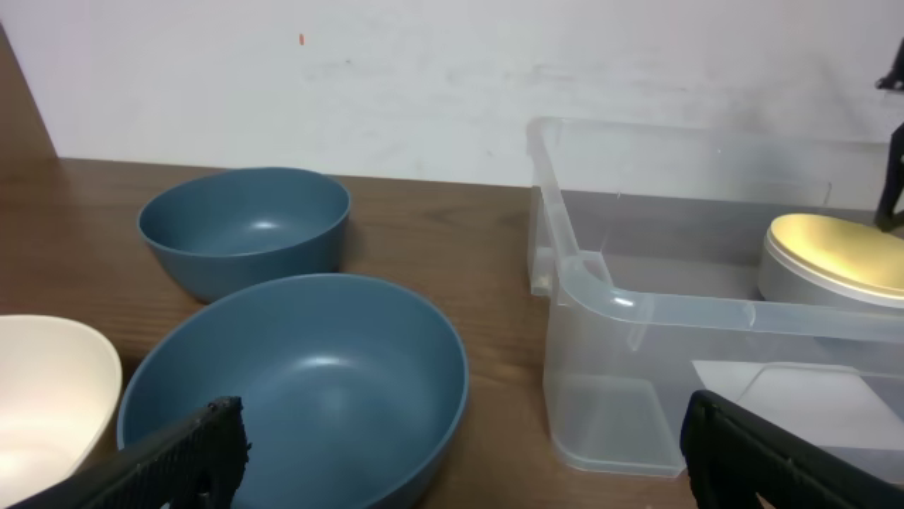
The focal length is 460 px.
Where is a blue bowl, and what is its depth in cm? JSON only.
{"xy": [243, 228], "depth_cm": 46.1}
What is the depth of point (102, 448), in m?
0.20
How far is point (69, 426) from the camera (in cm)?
26.2
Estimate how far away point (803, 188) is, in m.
0.42
